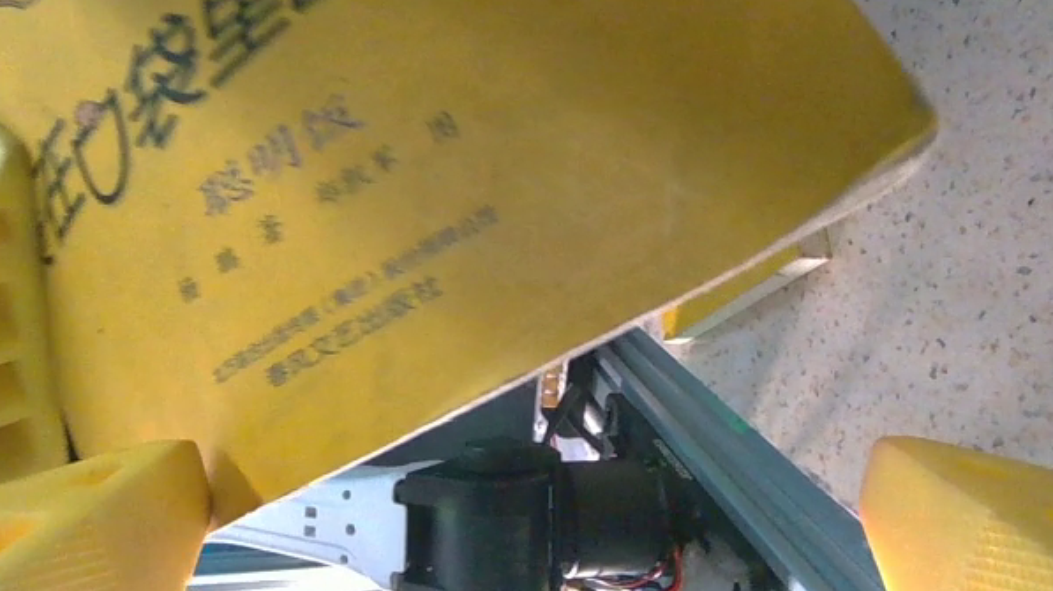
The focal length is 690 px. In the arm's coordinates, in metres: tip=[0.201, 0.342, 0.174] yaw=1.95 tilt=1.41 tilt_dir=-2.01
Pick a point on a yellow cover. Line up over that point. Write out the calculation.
Yellow cover: at (397, 89)
Where the gripper would land: (533, 477)
Offset right in the image ≈ 0.030 m (measured in the arm's xy plane; from this camera angle, the point appears left of the landing spot)
Offset up in the image ≈ 0.041 m
Image right, in the arm's axes = (cos(yaw), sin(yaw)) = (cos(1.95), sin(1.95)) = (-0.370, 0.929)
Image up, in the arm's axes = (-sin(yaw), cos(yaw)) = (-0.929, -0.370)
Move = offset right * image right + offset up * image up = 0.030 * (-0.370, 0.929) + 0.041 * (-0.929, -0.370) = (-0.049, 0.013) m
Target = tip + move = (0.201, 0.342) + (-0.049, 0.013) = (0.152, 0.355) m
Distance to move = sqrt((-0.049)^2 + 0.013^2) = 0.051 m
Lined up before the move (within 0.02 m)? 0.051 >= 0.02, so no
